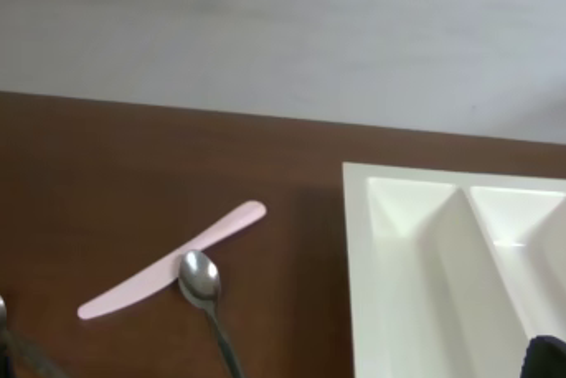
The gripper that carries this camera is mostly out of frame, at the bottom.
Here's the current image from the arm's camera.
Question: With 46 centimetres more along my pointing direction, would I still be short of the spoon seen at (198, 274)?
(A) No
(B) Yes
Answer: (A)

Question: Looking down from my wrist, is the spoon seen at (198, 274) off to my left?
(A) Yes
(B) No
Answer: (A)

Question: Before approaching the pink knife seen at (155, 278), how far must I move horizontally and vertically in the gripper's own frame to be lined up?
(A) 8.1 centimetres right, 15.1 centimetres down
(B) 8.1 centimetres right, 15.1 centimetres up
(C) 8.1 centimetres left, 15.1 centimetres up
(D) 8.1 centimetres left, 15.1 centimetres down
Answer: (D)

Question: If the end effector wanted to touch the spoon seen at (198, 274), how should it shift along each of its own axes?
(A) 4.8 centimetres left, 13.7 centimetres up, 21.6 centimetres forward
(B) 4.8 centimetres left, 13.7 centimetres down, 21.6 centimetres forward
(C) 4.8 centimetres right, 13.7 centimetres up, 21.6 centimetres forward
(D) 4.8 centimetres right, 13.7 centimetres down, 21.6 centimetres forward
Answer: (B)

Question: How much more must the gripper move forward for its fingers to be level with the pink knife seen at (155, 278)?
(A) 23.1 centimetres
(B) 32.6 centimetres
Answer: (A)

